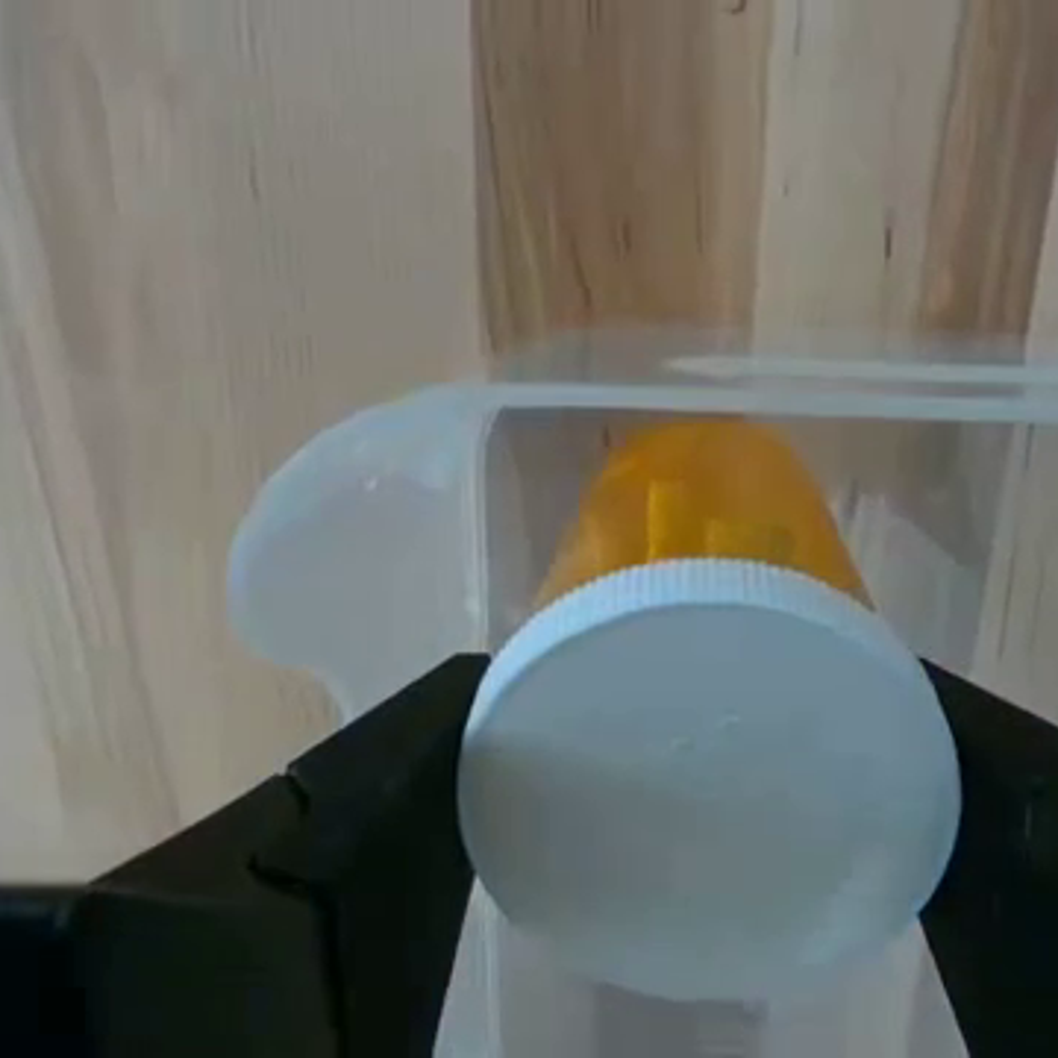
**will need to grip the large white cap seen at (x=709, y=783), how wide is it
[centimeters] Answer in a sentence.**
The width of the large white cap seen at (x=709, y=783) is 4.1 cm.

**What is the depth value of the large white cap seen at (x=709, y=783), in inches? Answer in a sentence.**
In camera coordinates, the large white cap seen at (x=709, y=783) has a depth of 3.0 in.

